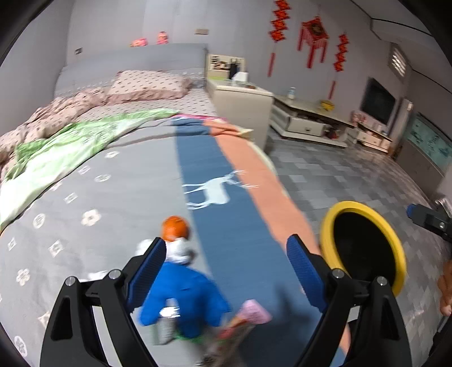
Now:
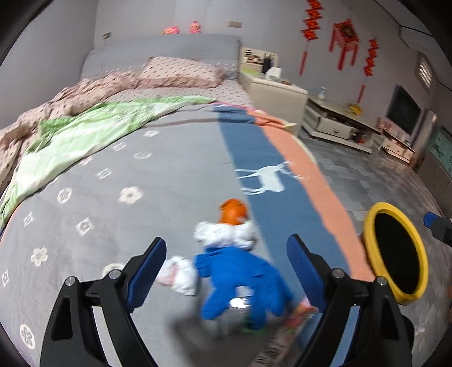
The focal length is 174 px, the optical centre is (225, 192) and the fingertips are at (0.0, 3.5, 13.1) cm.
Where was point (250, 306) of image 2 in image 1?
[178, 316]
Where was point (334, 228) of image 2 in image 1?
[282, 236]
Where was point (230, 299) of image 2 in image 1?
[161, 309]
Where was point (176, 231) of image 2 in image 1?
[126, 249]
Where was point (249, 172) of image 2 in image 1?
[196, 186]
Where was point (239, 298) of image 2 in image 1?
[170, 309]
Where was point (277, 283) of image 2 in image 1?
[207, 296]
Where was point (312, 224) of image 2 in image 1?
[257, 233]
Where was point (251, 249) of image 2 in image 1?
[189, 263]
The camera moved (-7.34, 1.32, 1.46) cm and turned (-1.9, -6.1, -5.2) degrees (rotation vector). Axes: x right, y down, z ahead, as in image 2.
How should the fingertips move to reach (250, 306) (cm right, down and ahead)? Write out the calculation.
In image 1: (178, 316)
Lens distortion: too large to triangulate
Depth by eye ≈ 15.3 cm
Right of the camera ≈ 2.5 cm
Down from the camera ≈ 11.9 cm
From the fingertips = (right, down, depth) − fingertips = (2.5, 11.9, 15.3) − (0.0, 3.5, 13.1) = (2.5, 8.4, 2.2) cm
Would closing now pinch that exact spot? no
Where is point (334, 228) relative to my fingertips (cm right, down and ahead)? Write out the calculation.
In image 1: (282, 236)
Lens distortion: too large to triangulate
Depth by eye ≈ 27.7 cm
Right of the camera ≈ 20.5 cm
Down from the camera ≈ 6.8 cm
From the fingertips = (right, down, depth) − fingertips = (20.5, 6.8, 27.7) − (0.0, 3.5, 13.1) = (20.5, 3.3, 14.6) cm
Would closing now pinch that exact spot? no
